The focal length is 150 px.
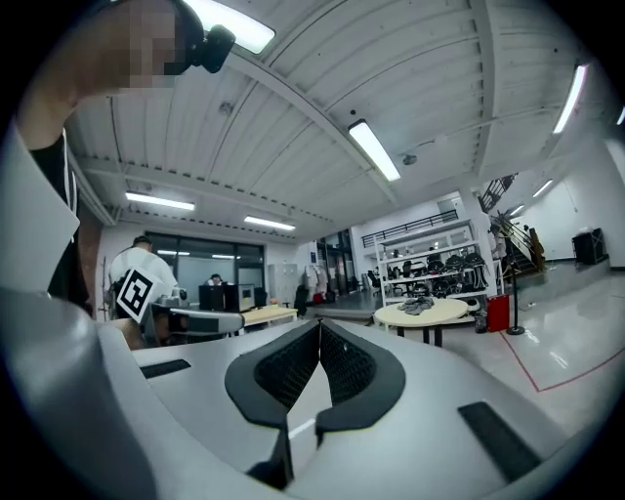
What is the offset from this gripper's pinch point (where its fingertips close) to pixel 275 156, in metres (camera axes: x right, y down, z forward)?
(-0.566, -1.345, 1.719)

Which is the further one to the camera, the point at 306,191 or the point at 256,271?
the point at 256,271

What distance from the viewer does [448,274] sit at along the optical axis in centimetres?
196.4

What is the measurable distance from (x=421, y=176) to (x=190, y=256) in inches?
237.77

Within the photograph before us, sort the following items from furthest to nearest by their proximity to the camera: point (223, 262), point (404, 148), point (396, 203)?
point (223, 262) > point (396, 203) > point (404, 148)

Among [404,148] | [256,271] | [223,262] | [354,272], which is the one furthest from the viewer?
[354,272]

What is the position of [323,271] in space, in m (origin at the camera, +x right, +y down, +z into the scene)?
(0.283, 0.951, 6.026)

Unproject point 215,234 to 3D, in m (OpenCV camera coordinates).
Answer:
(-3.034, -0.423, 3.886)

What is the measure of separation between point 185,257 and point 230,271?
143.1cm

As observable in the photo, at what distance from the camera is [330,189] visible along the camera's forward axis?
9.102ft

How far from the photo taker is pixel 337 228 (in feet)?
14.27

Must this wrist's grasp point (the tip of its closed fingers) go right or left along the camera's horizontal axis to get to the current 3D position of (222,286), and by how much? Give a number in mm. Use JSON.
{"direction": "left", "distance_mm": 1638}

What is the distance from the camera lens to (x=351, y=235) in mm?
7720

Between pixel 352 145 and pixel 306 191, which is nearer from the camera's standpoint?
pixel 352 145

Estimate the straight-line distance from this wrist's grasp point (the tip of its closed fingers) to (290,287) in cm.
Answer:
468.3

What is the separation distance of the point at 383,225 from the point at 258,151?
8.21 m

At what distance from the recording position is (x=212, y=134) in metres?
1.26

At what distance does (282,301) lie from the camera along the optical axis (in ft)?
13.84

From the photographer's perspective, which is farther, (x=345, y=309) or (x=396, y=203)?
(x=345, y=309)

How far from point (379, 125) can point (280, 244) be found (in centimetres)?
458.8

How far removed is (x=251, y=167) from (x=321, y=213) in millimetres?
2159

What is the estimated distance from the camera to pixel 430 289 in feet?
7.63

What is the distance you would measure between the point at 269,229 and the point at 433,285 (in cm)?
444.4

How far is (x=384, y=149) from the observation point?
1408mm

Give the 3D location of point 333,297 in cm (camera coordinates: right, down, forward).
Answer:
(68.3, 199.1, 587.0)

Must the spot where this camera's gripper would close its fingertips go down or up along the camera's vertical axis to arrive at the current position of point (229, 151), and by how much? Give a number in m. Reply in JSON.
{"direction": "up", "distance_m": 1.348}

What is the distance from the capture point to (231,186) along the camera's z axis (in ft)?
7.44
